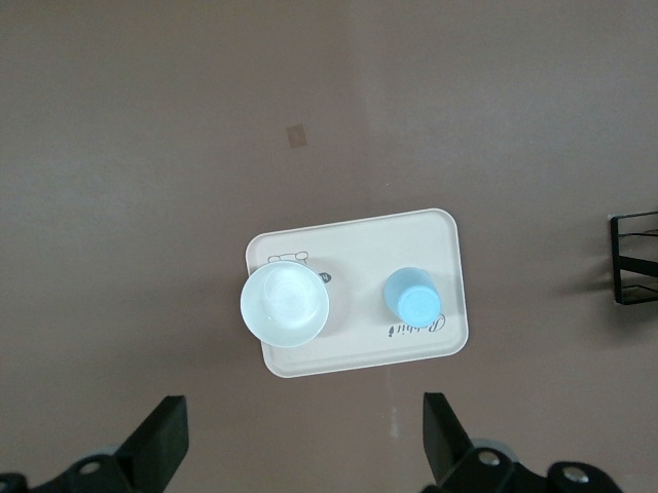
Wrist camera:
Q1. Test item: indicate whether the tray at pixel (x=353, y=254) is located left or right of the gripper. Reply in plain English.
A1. With the gripper as reference, the tray at pixel (x=353, y=254) sits to the right.

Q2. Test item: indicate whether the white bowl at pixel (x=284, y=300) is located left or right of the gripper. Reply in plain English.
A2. With the gripper as reference, the white bowl at pixel (x=284, y=300) sits to the left.

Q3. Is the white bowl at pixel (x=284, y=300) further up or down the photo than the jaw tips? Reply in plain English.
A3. The white bowl at pixel (x=284, y=300) is further up in the photo.

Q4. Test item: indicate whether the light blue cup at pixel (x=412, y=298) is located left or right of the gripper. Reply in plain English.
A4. With the gripper as reference, the light blue cup at pixel (x=412, y=298) sits to the right.

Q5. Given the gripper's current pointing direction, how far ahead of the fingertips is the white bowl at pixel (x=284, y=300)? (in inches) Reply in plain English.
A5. Along the gripper's pointing direction, the white bowl at pixel (x=284, y=300) lies ahead of the fingertips by 16.0 in.

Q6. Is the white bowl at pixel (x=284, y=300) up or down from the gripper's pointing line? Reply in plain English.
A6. For pointing at the white bowl at pixel (x=284, y=300), the required vertical shift in the end effector's frame is down.

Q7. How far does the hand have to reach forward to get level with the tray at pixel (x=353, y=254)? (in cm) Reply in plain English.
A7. The axial distance from the jaws to the tray at pixel (x=353, y=254) is 41.9 cm.

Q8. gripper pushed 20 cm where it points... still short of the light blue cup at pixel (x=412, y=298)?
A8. Yes

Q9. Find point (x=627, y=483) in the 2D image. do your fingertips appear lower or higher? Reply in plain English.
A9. The fingertips are higher in the 2D image.

